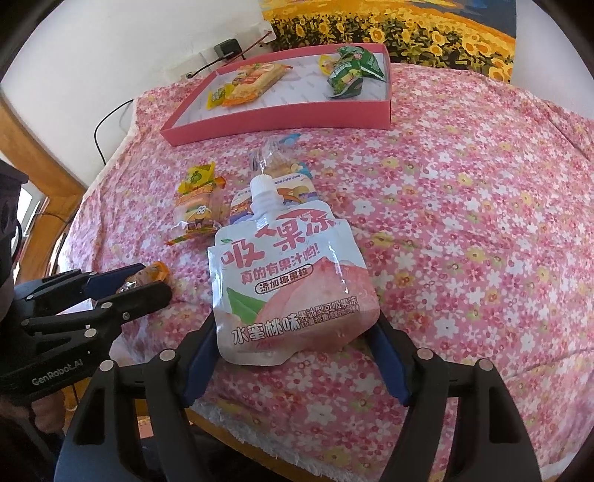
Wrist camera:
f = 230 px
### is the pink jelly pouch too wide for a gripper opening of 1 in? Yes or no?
Yes.

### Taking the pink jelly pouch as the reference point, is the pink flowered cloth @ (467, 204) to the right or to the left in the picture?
right

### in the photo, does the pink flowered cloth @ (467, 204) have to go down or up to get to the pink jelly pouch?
down

